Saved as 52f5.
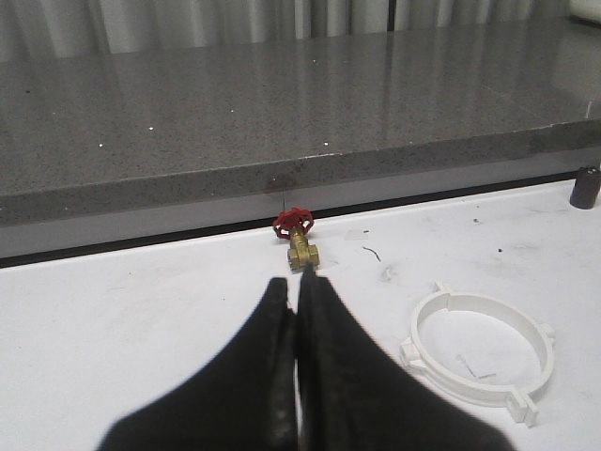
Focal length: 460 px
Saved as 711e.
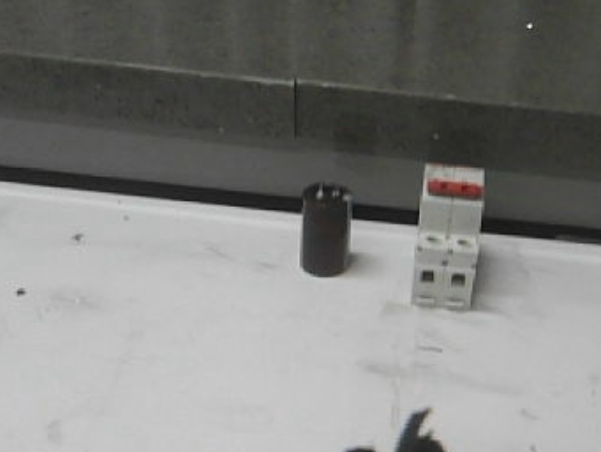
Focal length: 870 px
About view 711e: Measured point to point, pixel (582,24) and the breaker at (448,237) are 28.4 cm apart.
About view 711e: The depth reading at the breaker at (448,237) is 48.8 cm.
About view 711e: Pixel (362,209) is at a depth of 59.5 cm.
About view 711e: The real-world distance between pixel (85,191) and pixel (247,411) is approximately 26.2 cm.
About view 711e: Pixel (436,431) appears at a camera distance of 41.5 cm.
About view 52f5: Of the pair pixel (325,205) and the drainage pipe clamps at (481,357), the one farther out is pixel (325,205).
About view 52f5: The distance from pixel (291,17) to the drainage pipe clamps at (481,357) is 95.1 cm.
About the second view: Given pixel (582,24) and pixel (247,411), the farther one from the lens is pixel (582,24).
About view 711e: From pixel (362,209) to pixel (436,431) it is 21.3 cm.
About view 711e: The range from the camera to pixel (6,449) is 40.4 cm.
